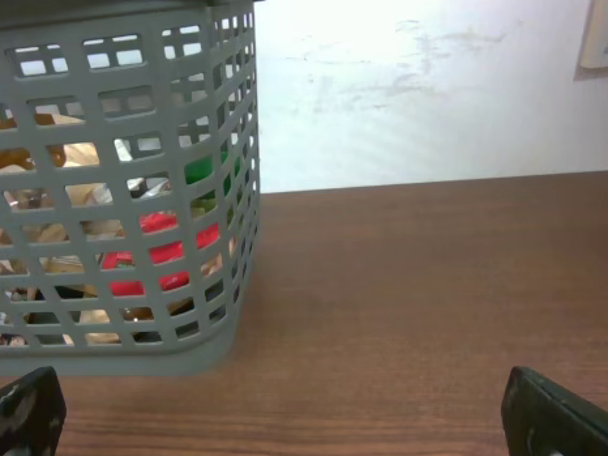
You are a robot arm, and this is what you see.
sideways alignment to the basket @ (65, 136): Left: 11 cm
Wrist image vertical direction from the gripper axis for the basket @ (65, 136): Up
